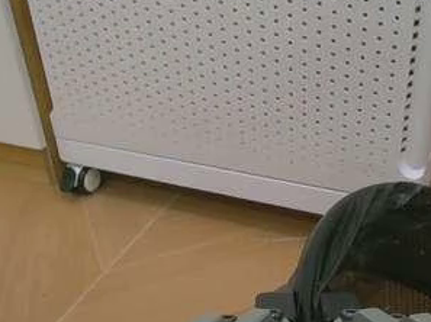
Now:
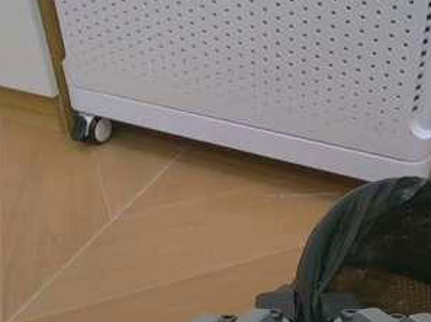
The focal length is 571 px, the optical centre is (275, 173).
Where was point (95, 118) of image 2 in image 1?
[83, 168]
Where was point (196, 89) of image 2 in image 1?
[185, 137]
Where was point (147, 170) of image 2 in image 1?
[138, 219]
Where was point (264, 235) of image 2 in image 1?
[259, 281]
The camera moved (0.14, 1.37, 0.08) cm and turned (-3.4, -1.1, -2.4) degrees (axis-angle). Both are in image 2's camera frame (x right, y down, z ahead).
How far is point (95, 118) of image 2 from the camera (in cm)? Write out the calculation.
Same point in image 1: (83, 168)
Lens distortion: small
With the camera's turn undone = (83, 168) rotated by (3.4, 1.1, 2.4) degrees = (96, 126)
Disparity in y = 126 - 118 = 8 px, too small to triangulate
Depth by eye ~ 88.7 cm
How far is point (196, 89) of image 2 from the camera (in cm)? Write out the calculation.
Same point in image 1: (185, 137)
Lens distortion: small
With the camera's turn undone = (185, 137) rotated by (3.4, 1.1, 2.4) degrees = (198, 99)
Disparity in y = 99 - 89 = 10 px
Pixels from centre = 99 - 173 = -74 px
Depth = (focal length * move down - pixels from centre * move ahead) / disparity = (571 * 1.37 - (-74) * 0.08) / 10 = (782.27 - (-5.92)) / 10 = 788.19 / 10 = 78.8 cm
